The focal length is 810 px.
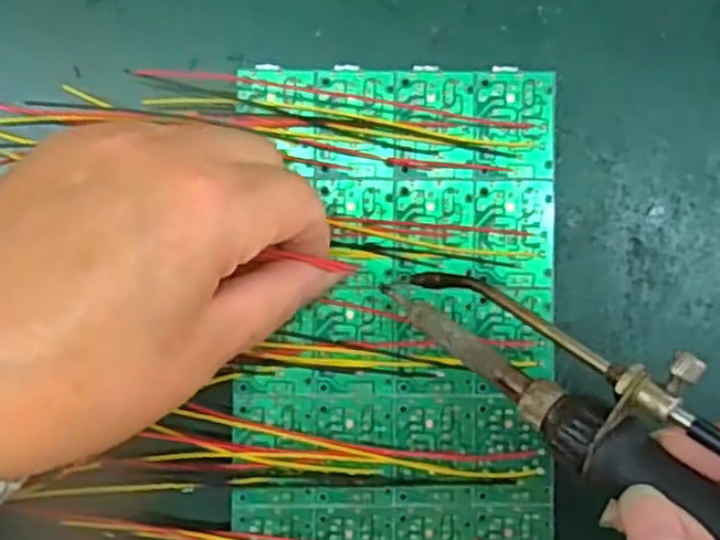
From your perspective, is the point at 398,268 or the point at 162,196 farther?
the point at 398,268

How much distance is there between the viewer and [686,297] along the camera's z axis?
0.279 metres

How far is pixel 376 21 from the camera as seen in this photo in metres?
0.271

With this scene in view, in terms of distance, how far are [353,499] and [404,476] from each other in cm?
1.8

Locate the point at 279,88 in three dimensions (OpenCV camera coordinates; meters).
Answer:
(-0.026, -0.058, 0.258)

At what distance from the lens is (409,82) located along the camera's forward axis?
0.848 feet

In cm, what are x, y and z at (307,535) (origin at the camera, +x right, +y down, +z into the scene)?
(-1.7, 8.4, 26.3)

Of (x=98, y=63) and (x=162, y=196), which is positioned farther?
(x=98, y=63)

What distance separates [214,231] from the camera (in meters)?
0.185

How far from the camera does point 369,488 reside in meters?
0.263

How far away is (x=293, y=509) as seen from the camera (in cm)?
26.3

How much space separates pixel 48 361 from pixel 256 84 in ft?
0.395

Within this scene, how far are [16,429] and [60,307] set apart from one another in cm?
2.7

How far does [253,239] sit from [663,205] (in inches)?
6.05

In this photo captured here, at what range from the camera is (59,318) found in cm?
17.3

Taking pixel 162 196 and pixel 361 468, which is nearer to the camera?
pixel 162 196

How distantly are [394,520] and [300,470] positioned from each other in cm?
3.4

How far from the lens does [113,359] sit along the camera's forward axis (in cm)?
17.8

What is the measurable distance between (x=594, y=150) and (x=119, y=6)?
6.63 inches

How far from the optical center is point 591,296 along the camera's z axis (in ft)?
0.909

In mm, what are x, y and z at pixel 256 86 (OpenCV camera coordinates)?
(-33, -59, 258)
